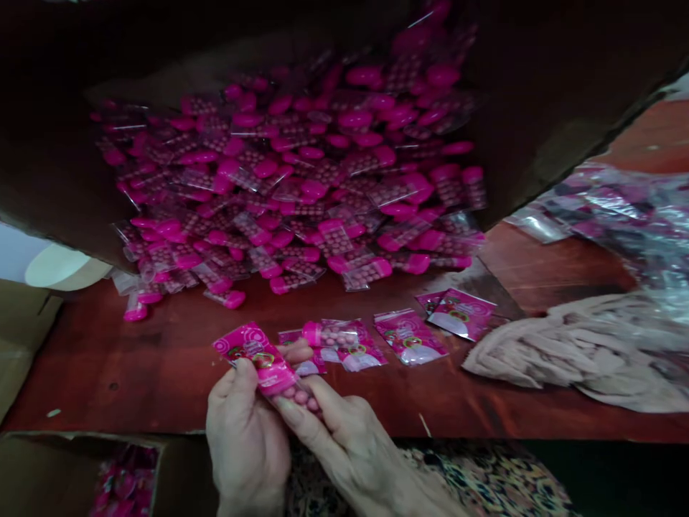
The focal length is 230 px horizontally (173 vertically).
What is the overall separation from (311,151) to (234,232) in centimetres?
20.2

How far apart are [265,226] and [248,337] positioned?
22.9 centimetres

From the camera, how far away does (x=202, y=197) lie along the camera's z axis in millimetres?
305

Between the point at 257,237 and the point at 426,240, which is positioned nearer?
the point at 257,237

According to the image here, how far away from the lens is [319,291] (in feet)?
1.146

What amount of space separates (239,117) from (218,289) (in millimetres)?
330

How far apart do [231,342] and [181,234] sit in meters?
0.230

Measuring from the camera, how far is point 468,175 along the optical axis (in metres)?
0.336

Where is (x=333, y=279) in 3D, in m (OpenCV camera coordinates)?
(-0.016, 0.042, 0.359)

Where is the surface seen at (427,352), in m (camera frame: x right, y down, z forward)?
(0.092, 0.148, 0.314)

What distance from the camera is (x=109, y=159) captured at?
0.858ft

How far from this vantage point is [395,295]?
362 mm

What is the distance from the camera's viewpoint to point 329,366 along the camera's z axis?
0.293 m

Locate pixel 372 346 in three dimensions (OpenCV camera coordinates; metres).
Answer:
(0.032, 0.147, 0.312)

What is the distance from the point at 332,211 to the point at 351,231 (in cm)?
5.6

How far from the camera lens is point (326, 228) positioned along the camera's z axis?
0.351 m

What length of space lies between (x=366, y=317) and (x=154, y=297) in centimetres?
35.0

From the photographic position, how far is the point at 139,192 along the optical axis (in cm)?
28.4

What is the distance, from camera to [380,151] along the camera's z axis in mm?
344

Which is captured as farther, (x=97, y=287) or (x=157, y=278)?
(x=97, y=287)

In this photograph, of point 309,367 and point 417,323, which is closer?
point 309,367
